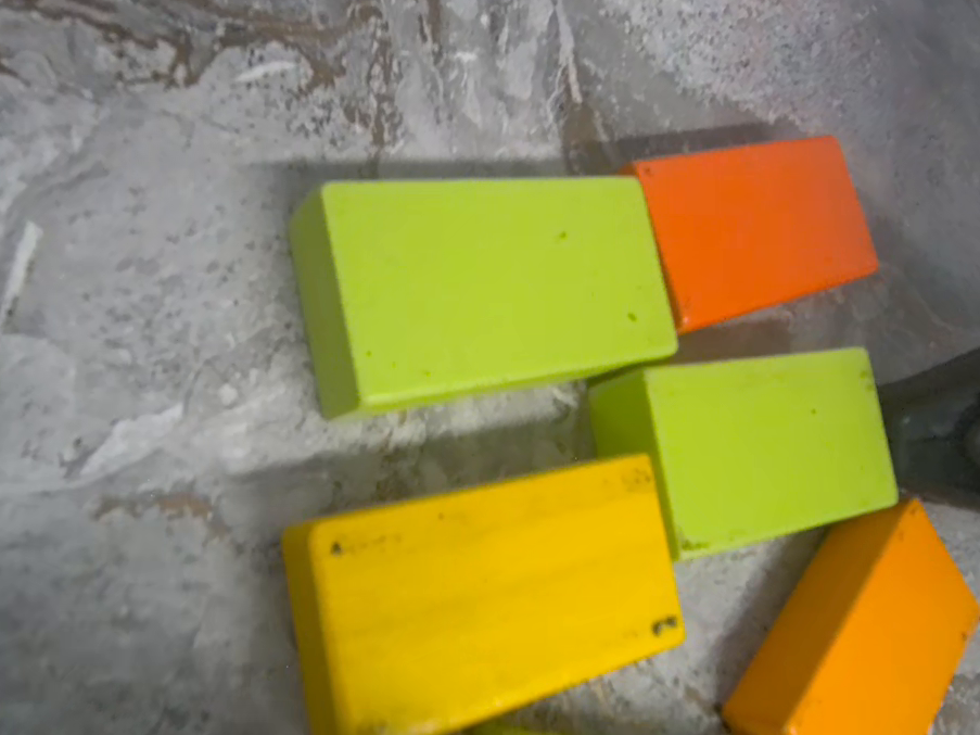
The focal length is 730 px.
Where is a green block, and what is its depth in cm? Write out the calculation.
Pixel: (468, 288)
Endpoints: (464, 181), (500, 388)
Apparent size = √((500 − 464)² + (388 − 181)²) = 210 px
Real size ≈ 2.9 cm
Depth = focal length × real size / apparent size = 730 × 2.9 / 210 = 10.1 cm
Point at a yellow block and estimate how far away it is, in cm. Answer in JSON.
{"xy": [468, 599], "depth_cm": 9.6}
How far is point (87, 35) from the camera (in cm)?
10.0
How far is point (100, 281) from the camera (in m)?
0.10
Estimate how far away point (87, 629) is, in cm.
8.8
